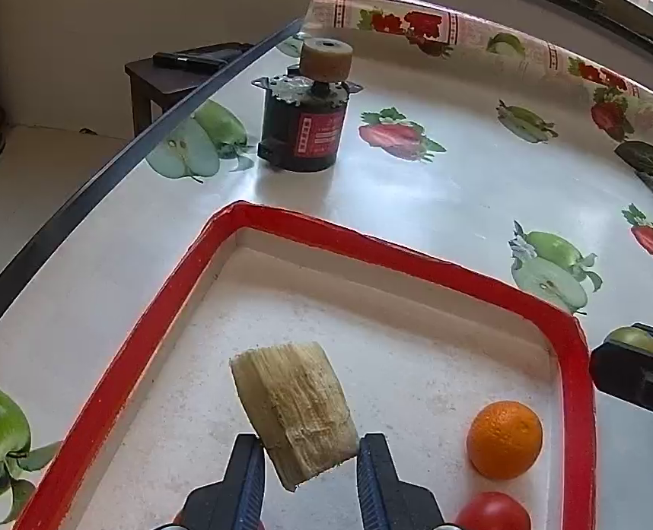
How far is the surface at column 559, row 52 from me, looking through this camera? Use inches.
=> Around 18.3 inches.
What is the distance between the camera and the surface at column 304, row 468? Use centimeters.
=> Around 10.5 centimeters.
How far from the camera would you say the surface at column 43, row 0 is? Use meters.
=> Around 1.274 meters.
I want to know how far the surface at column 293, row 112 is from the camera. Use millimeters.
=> Around 300 millimeters.
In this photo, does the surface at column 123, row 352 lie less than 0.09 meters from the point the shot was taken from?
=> No.
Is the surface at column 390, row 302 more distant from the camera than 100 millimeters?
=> Yes.
